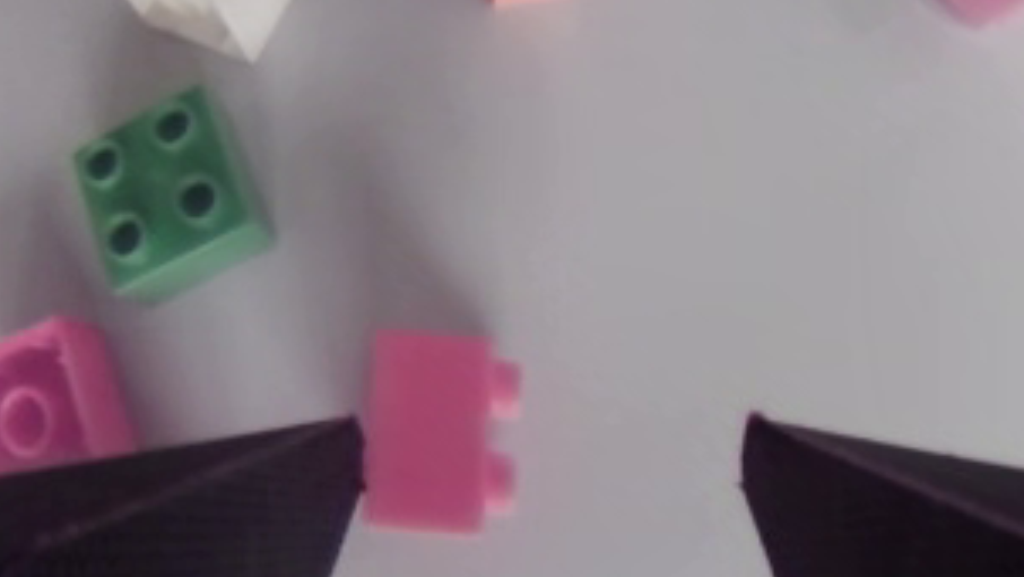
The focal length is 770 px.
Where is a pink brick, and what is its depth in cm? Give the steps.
Pixel: (435, 425)
Edges: (433, 532), (447, 332)
Size in pixels = √((447 - 433)² + (532 - 332)²) = 200 px
True size ≈ 3.1 cm
Depth = focal length × true size / size in pixels = 770 × 3.1 / 200 = 11.9 cm
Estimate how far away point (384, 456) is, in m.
0.11
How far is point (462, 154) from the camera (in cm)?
15.7
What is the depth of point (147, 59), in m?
0.16
